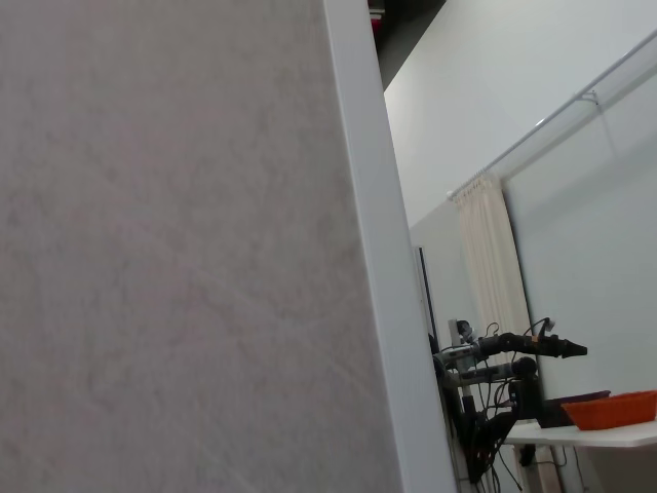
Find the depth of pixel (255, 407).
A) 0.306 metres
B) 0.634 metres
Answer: B
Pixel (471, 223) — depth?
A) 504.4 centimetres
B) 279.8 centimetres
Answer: B
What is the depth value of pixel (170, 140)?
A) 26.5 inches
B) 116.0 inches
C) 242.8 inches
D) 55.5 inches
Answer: A
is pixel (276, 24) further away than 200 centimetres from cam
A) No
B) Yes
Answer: A
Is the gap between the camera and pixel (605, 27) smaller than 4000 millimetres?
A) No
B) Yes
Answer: B
